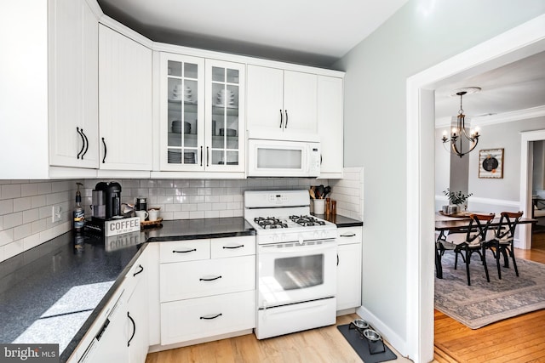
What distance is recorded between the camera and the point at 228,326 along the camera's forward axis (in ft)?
7.00

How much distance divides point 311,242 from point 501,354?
1.68m

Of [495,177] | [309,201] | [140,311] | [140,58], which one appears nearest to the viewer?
[140,311]

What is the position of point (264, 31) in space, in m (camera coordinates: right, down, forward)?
(-0.07, -1.35, 2.34)

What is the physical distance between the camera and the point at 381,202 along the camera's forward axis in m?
2.27

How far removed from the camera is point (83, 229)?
2047 mm

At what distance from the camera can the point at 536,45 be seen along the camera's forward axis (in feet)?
4.04

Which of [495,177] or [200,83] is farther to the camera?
[495,177]

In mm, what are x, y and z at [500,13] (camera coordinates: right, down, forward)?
(1169, -866, 1344)

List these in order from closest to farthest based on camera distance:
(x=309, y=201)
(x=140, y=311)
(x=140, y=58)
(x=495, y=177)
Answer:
(x=140, y=311) < (x=140, y=58) < (x=309, y=201) < (x=495, y=177)

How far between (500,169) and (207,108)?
6093mm

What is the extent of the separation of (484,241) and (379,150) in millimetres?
2530

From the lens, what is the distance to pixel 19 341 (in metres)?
0.76

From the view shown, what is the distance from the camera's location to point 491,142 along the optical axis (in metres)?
5.52

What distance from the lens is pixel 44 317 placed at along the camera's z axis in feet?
2.90

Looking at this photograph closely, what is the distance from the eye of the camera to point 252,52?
278 cm

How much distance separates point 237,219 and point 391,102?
5.79 feet

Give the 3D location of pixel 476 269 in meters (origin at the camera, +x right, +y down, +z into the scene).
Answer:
(3.01, 1.29, 3.86)

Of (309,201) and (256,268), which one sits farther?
(309,201)

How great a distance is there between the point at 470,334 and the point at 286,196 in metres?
2.04

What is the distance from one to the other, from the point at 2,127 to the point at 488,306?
4.10m

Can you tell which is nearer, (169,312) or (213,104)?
(169,312)

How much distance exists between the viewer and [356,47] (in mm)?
2592
